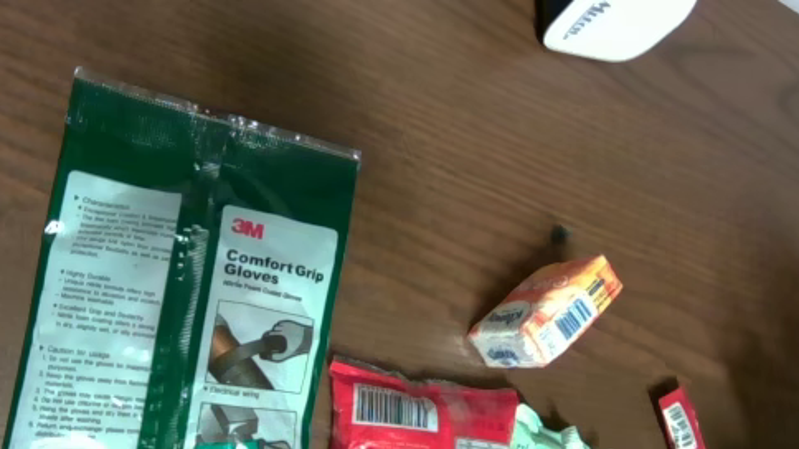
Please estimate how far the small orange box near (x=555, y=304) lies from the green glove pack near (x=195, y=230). 18.6 centimetres or so.
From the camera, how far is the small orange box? Looks like 28.0 centimetres.
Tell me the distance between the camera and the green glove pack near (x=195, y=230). It's about 25.3 centimetres away.
